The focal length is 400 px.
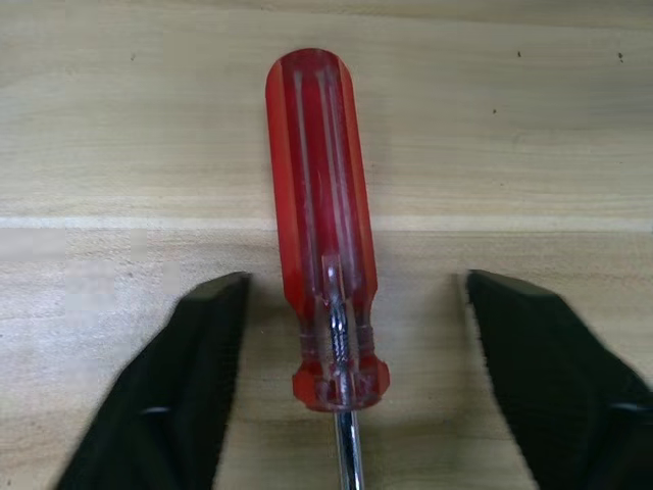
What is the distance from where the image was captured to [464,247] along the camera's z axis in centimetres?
11.3

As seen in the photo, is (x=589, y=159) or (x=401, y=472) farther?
(x=589, y=159)

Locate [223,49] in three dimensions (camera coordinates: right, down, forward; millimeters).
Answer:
(-30, -58, 118)

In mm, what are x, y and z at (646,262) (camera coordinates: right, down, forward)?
(95, 5, 117)

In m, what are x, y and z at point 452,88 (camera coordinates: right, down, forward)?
(0.039, -0.049, 0.122)

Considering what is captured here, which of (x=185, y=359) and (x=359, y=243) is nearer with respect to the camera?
(x=185, y=359)

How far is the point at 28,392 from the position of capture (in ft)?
0.323

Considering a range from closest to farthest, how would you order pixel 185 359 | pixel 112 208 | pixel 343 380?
pixel 185 359 → pixel 343 380 → pixel 112 208

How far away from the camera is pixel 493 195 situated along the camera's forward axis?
0.117m

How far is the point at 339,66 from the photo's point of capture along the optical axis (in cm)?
9.9

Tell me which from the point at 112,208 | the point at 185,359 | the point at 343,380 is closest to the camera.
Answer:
the point at 185,359

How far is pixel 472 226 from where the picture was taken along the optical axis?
11.5cm

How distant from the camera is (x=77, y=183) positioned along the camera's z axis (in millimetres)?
108

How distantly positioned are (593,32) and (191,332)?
0.498ft

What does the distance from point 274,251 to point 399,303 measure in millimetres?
36

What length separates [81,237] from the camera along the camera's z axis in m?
0.105

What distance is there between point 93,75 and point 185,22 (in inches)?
1.20

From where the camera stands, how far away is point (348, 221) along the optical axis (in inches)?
3.64

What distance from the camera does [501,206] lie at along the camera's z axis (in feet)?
0.383

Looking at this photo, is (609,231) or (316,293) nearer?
(316,293)
